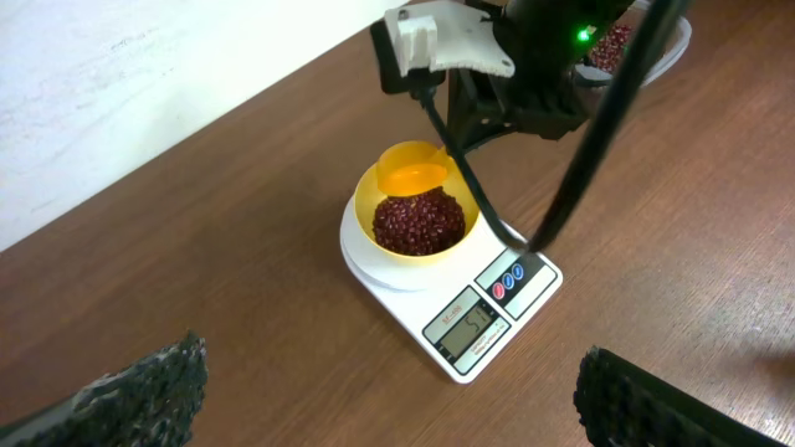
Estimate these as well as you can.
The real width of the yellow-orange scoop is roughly 6 centimeters.
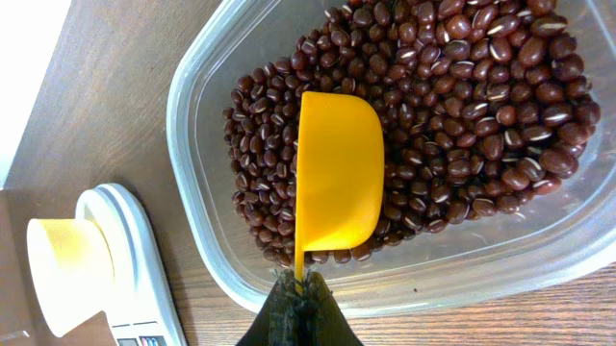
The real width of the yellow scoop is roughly 3 centimeters.
